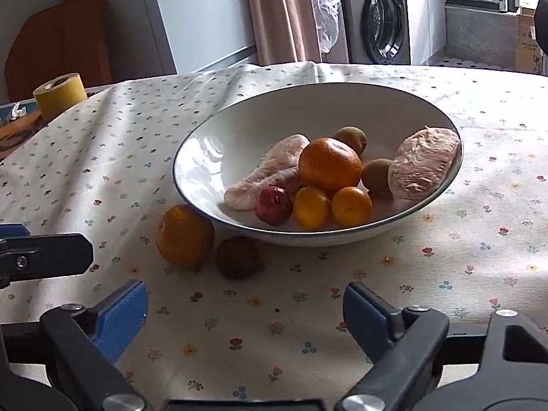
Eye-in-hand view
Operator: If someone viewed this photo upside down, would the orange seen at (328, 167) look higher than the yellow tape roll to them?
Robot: Yes.
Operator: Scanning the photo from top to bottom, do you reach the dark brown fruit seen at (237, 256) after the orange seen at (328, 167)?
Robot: Yes.
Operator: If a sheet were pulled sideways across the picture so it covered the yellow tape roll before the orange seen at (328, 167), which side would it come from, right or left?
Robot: Left.
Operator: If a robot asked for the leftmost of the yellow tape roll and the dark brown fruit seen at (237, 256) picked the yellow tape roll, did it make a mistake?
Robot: No.
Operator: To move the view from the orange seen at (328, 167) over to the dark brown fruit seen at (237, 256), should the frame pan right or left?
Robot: Left.
